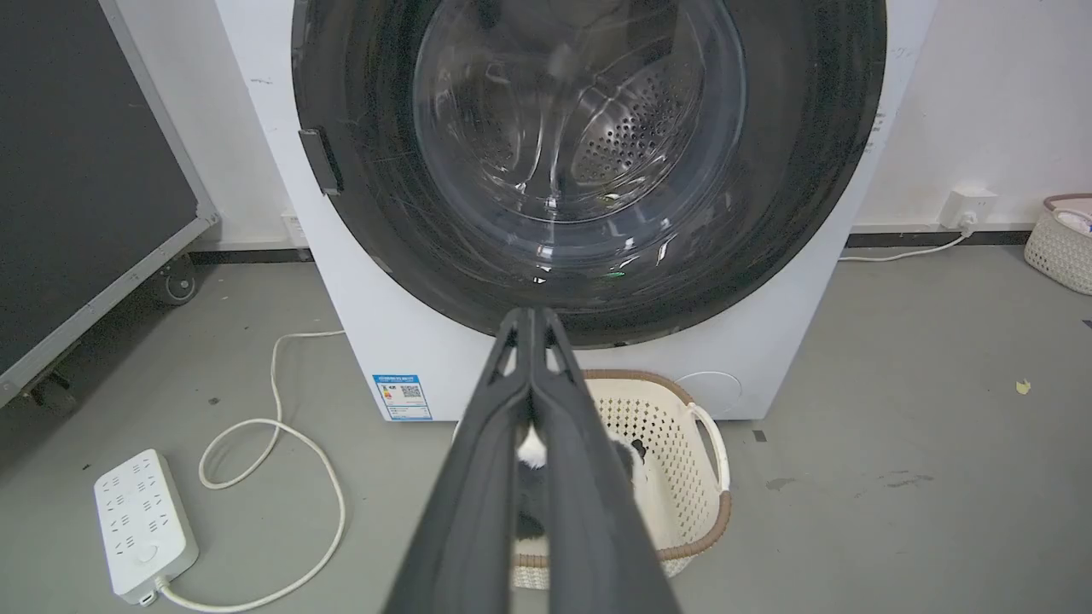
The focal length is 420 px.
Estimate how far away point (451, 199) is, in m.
0.45
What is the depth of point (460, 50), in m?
0.38
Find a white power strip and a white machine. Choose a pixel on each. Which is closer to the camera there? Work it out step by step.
White power strip: pixel (149, 542), depth ≈ 54.2 cm
White machine: pixel (597, 159), depth ≈ 44.9 cm
Comparison: 44.9 < 54.2
Closer: white machine
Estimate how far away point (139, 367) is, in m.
0.87
